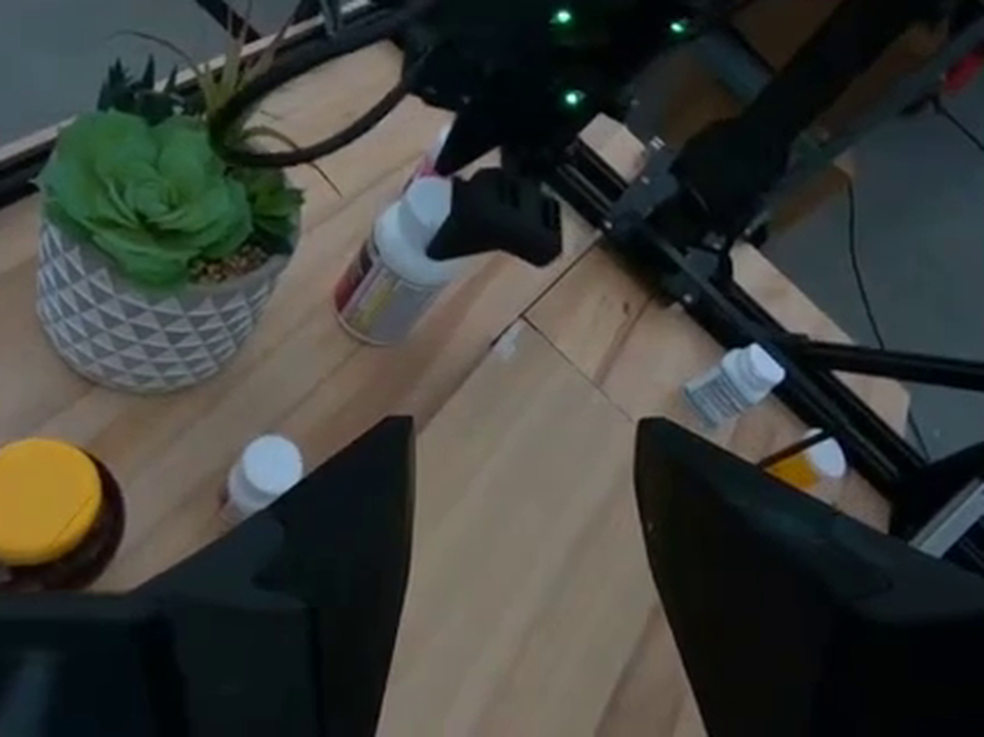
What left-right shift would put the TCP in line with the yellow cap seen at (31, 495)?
For the yellow cap seen at (31, 495): 18.0 cm to the left.
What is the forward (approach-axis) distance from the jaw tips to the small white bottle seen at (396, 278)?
About 38.9 cm, forward only.
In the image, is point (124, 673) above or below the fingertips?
In the image, point (124, 673) is below the fingertips.
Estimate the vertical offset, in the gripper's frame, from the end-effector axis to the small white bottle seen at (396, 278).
The TCP, moving up or down in the tool frame to center on the small white bottle seen at (396, 278), needs to go 8.5 cm down.
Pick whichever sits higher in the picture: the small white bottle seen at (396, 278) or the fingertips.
The small white bottle seen at (396, 278) is higher in the picture.
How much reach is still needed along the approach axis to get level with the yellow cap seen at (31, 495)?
15.1 cm.
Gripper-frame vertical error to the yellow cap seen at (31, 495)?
Offset is 10.3 cm down.
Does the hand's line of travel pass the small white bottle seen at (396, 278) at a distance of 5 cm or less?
No.
